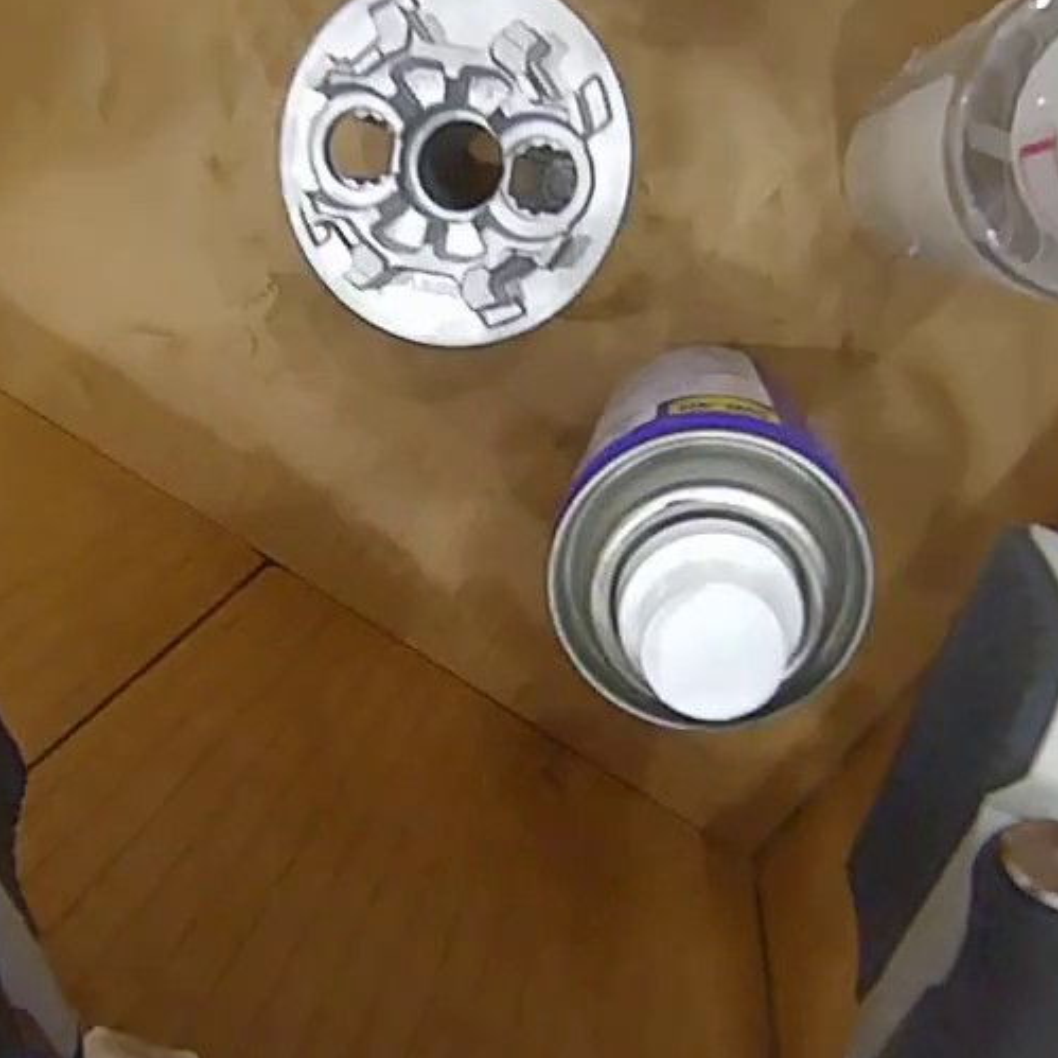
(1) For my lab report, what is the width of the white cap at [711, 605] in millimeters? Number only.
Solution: 25
